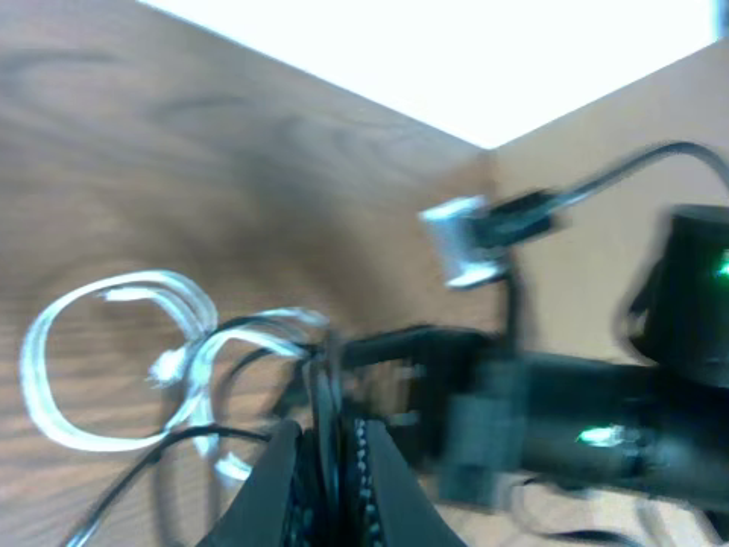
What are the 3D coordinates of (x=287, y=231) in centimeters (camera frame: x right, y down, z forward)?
(-7.1, -3.9, 45.4)

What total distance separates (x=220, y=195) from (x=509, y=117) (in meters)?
0.599

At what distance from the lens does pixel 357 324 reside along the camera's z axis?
1.623 ft

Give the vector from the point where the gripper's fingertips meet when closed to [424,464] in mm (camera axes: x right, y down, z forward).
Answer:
(31, 44, 107)

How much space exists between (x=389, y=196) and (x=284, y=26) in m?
0.229

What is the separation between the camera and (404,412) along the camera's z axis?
21.8 cm

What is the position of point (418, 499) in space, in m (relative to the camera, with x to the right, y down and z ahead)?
(0.007, 0.030, 0.066)

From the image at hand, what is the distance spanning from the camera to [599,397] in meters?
0.210

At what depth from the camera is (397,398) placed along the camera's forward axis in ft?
0.730

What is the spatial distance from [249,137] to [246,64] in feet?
0.273

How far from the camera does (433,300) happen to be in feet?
2.065

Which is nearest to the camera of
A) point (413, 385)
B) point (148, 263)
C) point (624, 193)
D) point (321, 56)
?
point (413, 385)

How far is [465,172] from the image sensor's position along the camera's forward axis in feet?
2.758

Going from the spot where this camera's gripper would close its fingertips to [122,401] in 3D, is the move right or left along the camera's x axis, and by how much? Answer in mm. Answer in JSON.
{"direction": "left", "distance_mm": 142}

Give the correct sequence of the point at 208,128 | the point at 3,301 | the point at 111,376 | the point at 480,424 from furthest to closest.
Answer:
the point at 208,128 → the point at 111,376 → the point at 3,301 → the point at 480,424

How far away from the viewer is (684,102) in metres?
0.764

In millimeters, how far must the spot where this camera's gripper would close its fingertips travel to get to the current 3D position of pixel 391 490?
29

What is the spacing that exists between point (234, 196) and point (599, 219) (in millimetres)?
654

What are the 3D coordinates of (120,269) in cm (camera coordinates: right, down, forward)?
(-16.1, -0.3, 31.5)

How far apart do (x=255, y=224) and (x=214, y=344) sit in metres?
0.117

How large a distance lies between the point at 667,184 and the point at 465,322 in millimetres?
395

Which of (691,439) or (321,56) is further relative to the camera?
(321,56)

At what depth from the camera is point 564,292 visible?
87.6cm

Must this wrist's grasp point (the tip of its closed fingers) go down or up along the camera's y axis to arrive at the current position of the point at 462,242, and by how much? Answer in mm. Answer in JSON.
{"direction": "up", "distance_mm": 48}

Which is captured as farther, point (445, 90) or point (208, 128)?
point (445, 90)

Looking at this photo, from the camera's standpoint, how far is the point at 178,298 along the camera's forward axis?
1.128ft
